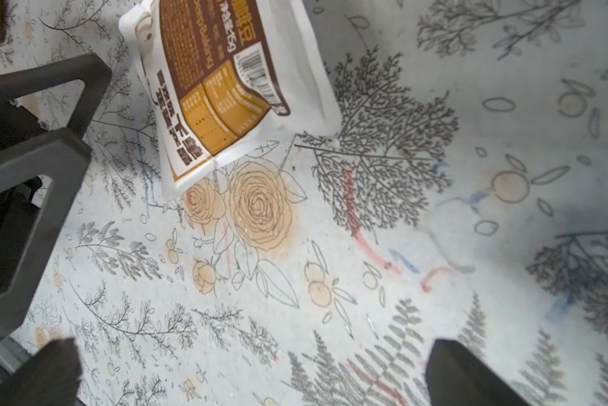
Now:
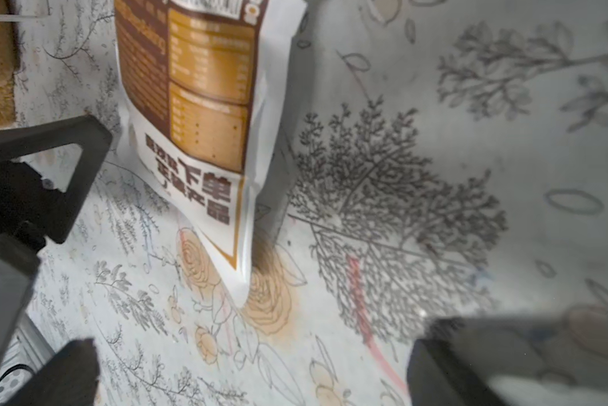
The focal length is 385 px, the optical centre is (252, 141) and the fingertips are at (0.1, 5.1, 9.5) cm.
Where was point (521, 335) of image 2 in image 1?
[465, 201]
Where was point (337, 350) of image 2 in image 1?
[330, 247]
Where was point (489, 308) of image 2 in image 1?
[445, 187]
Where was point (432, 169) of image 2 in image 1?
[410, 95]
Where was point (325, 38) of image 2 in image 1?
[335, 5]
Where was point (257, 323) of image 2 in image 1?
[258, 243]
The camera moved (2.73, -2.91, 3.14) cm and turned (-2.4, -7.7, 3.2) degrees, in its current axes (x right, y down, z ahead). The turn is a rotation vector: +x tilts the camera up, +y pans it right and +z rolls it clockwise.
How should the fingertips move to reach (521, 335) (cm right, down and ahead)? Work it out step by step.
Match in image 1: (465, 201)
Lens distortion: small
Corrected for the turn = (465, 201) rotated by (2.4, 7.7, -3.2) degrees = (540, 175)
Parallax in y = 175 - 335 = -160 px
Pixels from centre = 175 - 141 = 34 px
Depth = (focal length * move down - pixels from centre * move ahead) / parallax = (385 * (-2.91) - 34 * 3.14) / (-160) = (-1120.35 - 106.76) / (-160) = -1227.11 / (-160) = 7.7 cm
Right of the camera ~ 5.4 cm
Down from the camera ~ 3.6 cm
Offset = (right, down, depth) - fingertips = (5.4, 3.6, 7.7) - (0.1, 5.1, 9.5) = (5.3, -1.5, -1.8) cm
Would closing now pinch that exact spot? no
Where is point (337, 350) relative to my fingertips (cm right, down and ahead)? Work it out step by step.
Match in image 1: (330, 247)
Lens distortion: small
Corrected for the turn = (330, 247) rotated by (2.4, 7.7, -3.2) degrees = (390, 227)
Parallax in y = 227 - 350 = -123 px
Pixels from centre = 227 - 141 = 86 px
Depth = (focal length * move down - pixels from centre * move ahead) / parallax = (385 * (-2.91) - 86 * 3.14) / (-123) = (-1120.35 - 270.04) / (-123) = -1390.39 / (-123) = 11.3 cm
Right of the camera ~ 2.5 cm
Down from the camera ~ 5.7 cm
Offset = (right, down, depth) - fingertips = (2.5, 5.7, 11.3) - (0.1, 5.1, 9.5) = (2.4, 0.6, 1.8) cm
Would closing now pinch that exact spot? maybe
